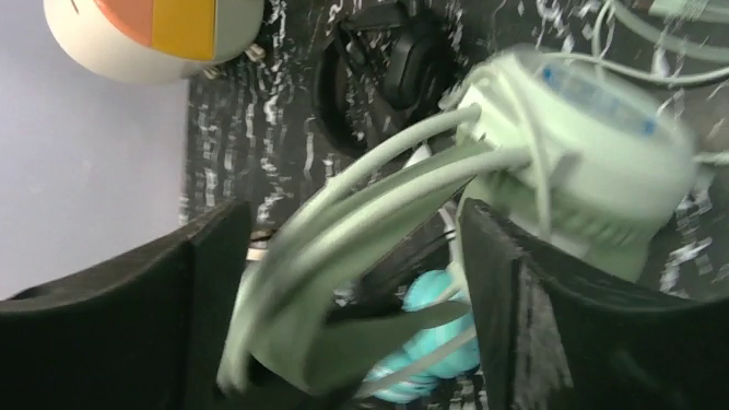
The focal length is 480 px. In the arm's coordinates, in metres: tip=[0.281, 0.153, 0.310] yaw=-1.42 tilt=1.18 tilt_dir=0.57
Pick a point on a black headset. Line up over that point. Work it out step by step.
Black headset: at (410, 84)
Spot straight below the gripper: (367, 208)
Gap right in the image ≈ -0.168 m, after correcting for the viewing angle (in raw pixels, the point is right of the landing spot)
Gap up in the image ≈ 0.119 m
Image right, in the arm's axes = (cos(yaw), sin(yaw)) = (cos(-1.42), sin(-1.42)) = (0.150, -0.989)
Image up, in the arm's axes = (-sin(yaw), cos(yaw)) = (0.989, 0.150)
Move = gap right × image right + gap up × image up = -0.168 × (0.150, -0.989) + 0.119 × (0.989, 0.150) = (0.092, 0.184) m
New position = tip + move = (0.281, 0.153) + (0.092, 0.184) = (0.373, 0.337) m
Length of the move = √(0.092² + 0.184²) = 0.206 m
Lined up to begin with (within 0.02 m)? 0.206 ≥ 0.02, so no
